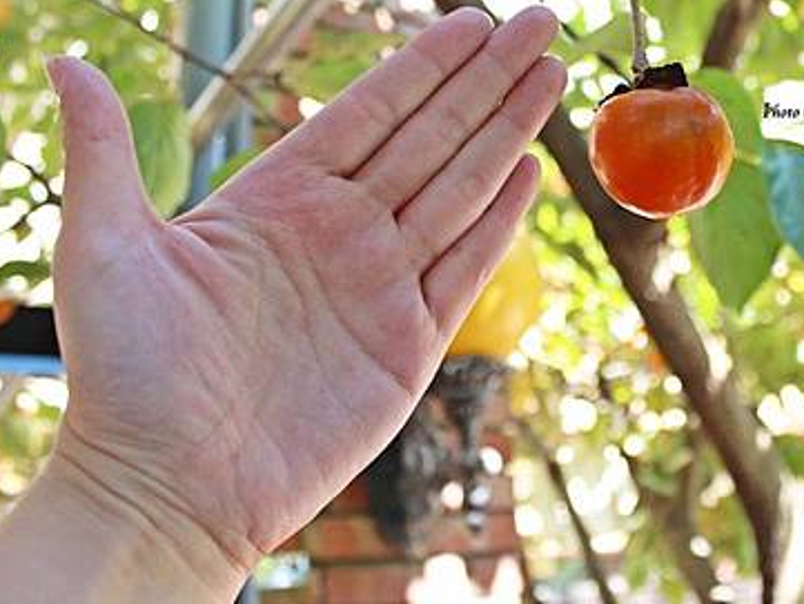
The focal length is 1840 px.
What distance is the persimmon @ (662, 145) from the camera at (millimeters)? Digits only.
659
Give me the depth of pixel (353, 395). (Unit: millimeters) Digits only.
758
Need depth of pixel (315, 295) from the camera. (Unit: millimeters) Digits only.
764
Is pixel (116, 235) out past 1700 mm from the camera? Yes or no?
No
